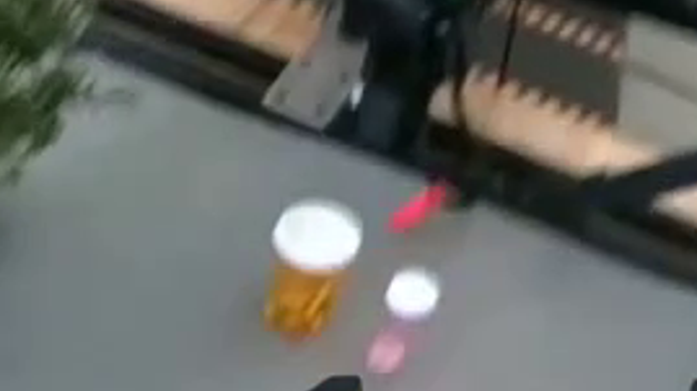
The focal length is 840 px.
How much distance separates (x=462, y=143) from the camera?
63.9 centimetres

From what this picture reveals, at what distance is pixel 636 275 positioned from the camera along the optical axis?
592 millimetres

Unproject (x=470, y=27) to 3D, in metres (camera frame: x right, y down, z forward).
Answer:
(0.081, -0.109, 0.552)

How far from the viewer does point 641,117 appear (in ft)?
7.984

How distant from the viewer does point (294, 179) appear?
581 mm

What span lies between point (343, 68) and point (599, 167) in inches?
8.91

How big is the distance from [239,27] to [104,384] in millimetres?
358

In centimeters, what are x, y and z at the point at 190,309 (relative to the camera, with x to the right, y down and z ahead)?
(-8.6, 6.4, 47.7)

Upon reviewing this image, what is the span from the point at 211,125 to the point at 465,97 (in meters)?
0.212

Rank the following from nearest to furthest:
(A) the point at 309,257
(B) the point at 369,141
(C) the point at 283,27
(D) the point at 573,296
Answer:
(A) the point at 309,257 → (D) the point at 573,296 → (B) the point at 369,141 → (C) the point at 283,27

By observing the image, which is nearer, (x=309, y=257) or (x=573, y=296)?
(x=309, y=257)

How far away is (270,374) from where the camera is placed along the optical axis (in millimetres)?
456

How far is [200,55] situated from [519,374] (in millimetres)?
340

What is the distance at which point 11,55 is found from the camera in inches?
14.84

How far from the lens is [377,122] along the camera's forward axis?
609 millimetres

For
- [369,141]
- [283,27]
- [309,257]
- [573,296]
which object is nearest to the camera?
[309,257]

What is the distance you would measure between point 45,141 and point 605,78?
2.370m

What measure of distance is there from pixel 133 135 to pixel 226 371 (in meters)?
0.196

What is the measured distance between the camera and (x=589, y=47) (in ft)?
8.772

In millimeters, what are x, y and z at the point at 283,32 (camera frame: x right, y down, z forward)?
(-50, -132, 711)

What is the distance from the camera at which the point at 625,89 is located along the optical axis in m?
2.540
